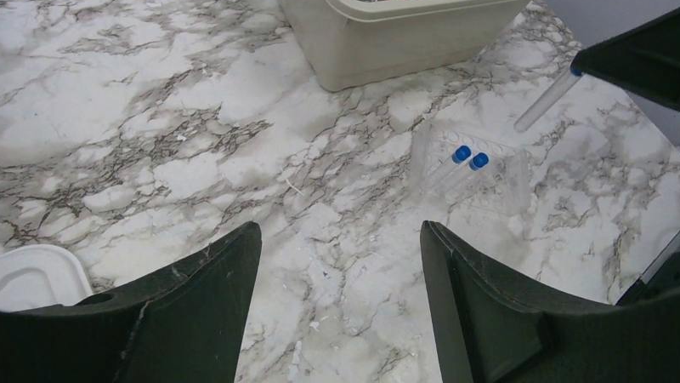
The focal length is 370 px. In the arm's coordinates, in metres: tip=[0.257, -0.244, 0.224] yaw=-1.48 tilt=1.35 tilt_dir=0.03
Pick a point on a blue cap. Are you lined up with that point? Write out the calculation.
Blue cap: at (463, 152)
Going straight down, the gripper lands at: (287, 307)
Gap right in the picture: about 0.142 m
Gap up in the picture: about 0.130 m
Picture right, in the arm's axes = (cos(yaw), sin(yaw)) = (cos(-1.48), sin(-1.48)) = (0.091, -0.996)
Picture up, in the arm's axes = (-sin(yaw), cos(yaw)) = (0.996, 0.091)
Move = gap right * picture right + gap up * picture up = 0.142 * (0.091, -0.996) + 0.130 * (0.996, 0.091) = (0.142, -0.130) m
Target = tip + move = (0.257, -0.244) + (0.142, -0.130) = (0.399, -0.374) m
Distance to move = sqrt(0.142^2 + (-0.130)^2) = 0.193 m
Lined up (within 0.02 m)? 0.193 >= 0.02, so no
